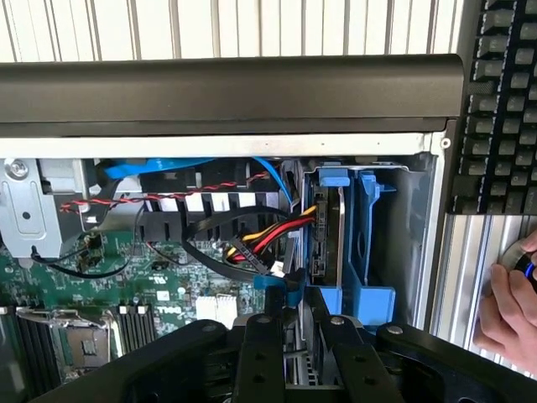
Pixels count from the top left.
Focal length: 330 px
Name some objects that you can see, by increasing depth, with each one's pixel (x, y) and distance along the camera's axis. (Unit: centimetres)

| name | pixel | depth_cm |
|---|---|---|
| blue flat cable | [122, 169] | 19.1 |
| blue flat cable | [269, 168] | 22.8 |
| black keyboard | [496, 173] | 30.3 |
| green circuit board | [172, 290] | 36.7 |

